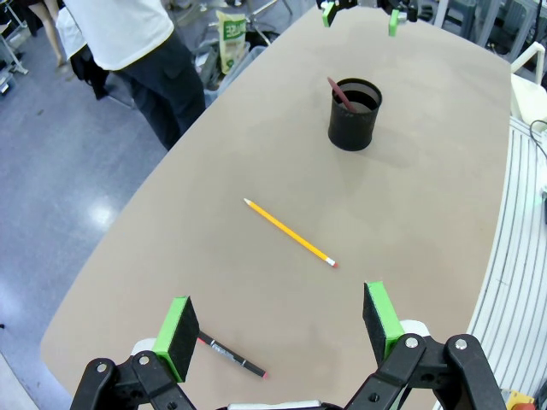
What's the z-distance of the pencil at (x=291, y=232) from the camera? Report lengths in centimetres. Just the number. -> 47.4
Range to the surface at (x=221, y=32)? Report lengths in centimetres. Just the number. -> 163.4
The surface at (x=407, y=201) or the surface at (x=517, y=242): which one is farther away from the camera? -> surface at (x=517, y=242)
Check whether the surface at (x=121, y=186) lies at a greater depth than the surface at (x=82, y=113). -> No
